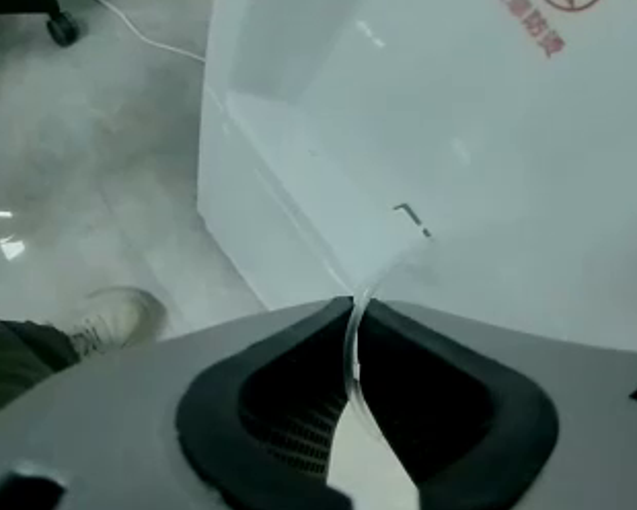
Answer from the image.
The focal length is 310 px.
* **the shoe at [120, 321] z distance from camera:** 47 cm
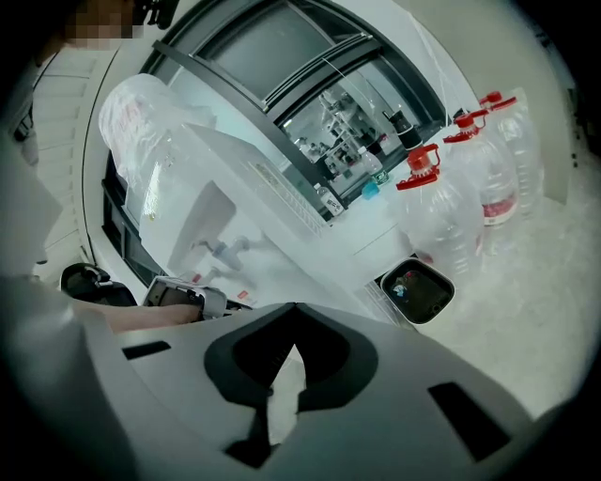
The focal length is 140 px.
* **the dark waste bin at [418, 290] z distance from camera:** 39 cm
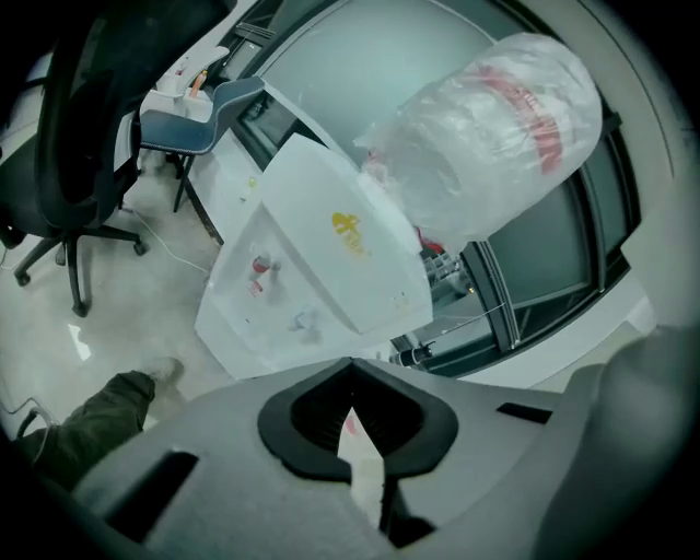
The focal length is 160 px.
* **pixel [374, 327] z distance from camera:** 22 cm
